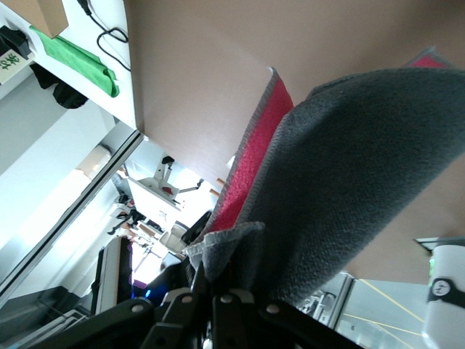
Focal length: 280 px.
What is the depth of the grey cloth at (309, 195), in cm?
14.5
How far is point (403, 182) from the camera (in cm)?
14.3
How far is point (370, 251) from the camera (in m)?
0.978
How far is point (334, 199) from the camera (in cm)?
14.9
